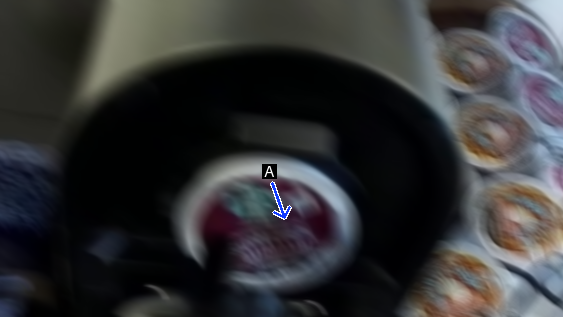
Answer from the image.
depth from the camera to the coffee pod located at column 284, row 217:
19.0cm
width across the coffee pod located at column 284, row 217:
5.0cm
